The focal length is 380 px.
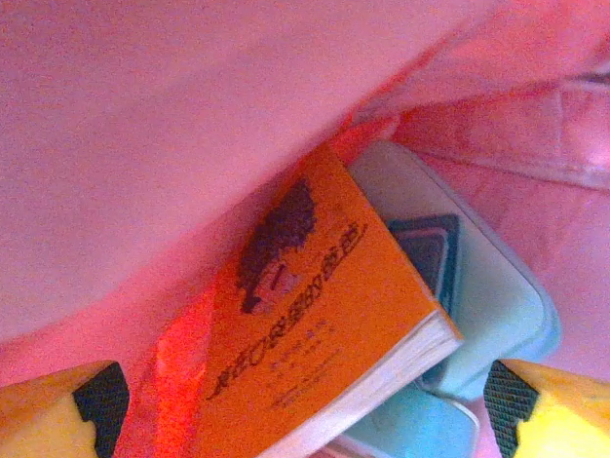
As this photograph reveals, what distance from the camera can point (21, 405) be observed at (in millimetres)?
69

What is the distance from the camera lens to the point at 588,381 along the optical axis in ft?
0.249

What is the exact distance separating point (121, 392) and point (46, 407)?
0.026 meters

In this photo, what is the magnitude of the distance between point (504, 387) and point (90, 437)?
0.298 ft

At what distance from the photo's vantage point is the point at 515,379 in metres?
0.080

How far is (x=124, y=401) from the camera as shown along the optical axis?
0.305ft

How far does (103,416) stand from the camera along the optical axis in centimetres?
8.4

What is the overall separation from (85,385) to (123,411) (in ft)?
0.064

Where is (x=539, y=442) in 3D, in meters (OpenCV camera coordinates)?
(0.046, 0.042, 0.073)

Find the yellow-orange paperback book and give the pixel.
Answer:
(315,319)

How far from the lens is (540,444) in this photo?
0.239ft

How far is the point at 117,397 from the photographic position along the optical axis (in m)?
0.090

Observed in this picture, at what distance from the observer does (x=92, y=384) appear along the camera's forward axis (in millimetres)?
80

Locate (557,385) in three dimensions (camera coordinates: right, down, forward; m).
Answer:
(0.050, 0.031, 0.074)
